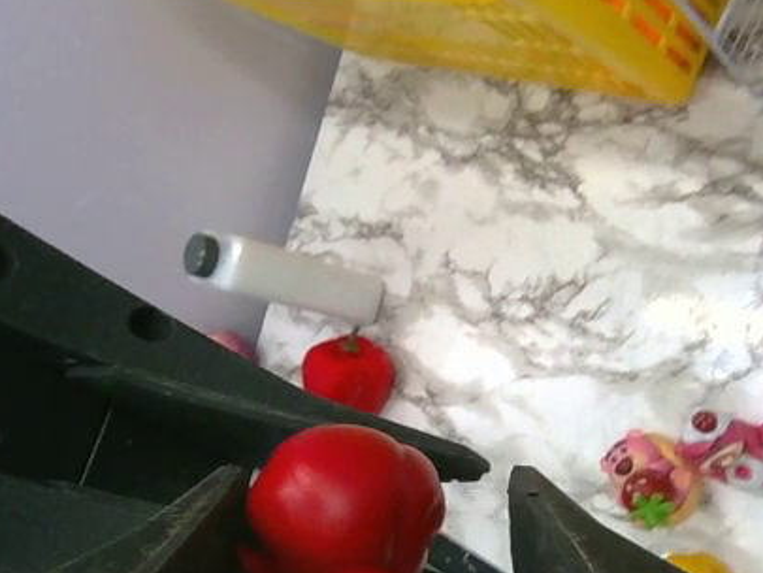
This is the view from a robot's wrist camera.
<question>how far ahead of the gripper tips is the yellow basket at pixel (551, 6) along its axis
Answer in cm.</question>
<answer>around 30.5 centimeters</answer>
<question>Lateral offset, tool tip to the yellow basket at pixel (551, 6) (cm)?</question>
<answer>8.1 centimeters right</answer>
